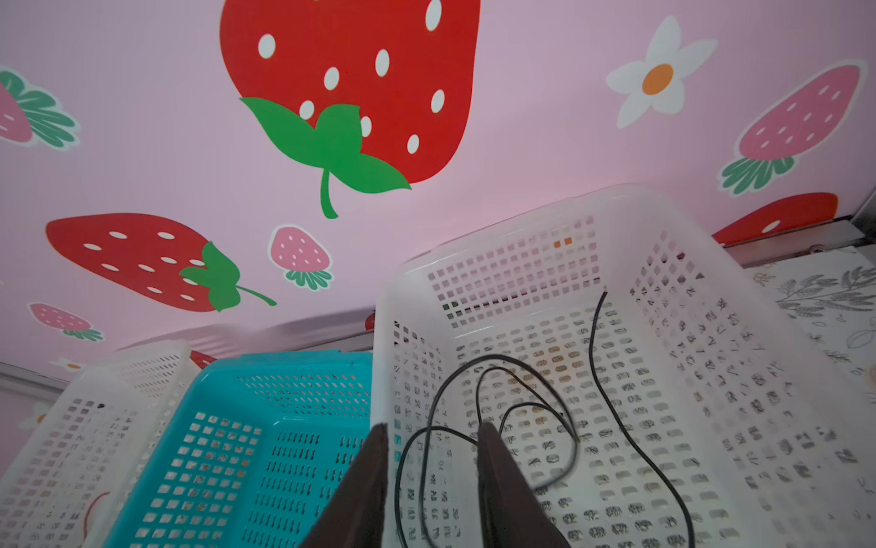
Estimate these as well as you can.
> Estimate the distance from the fingertips to the teal basket @ x=260, y=444. Report lengths in inches. Leave out the unit.
15.3
> How far forward of the tool tip is the white basket @ x=734, y=402, along the tool axis (inches)? Leave out the unit.
3.2
> Measure the sideways offset of the white basket @ x=734, y=402 from the jaws. Report lengths in inches.
right: 8.0
